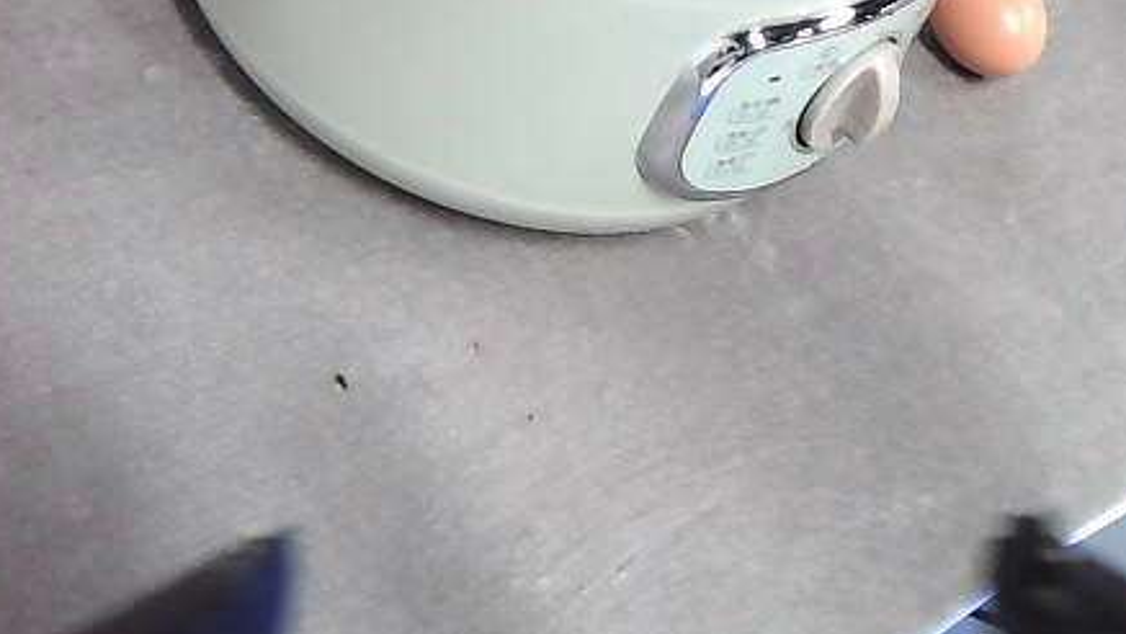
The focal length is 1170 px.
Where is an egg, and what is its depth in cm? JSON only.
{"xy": [993, 11], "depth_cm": 48.8}
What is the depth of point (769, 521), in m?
0.369
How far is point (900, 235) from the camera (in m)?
0.449
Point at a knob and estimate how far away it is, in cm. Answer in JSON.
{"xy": [854, 104], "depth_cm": 34.7}
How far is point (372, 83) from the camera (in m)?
0.324
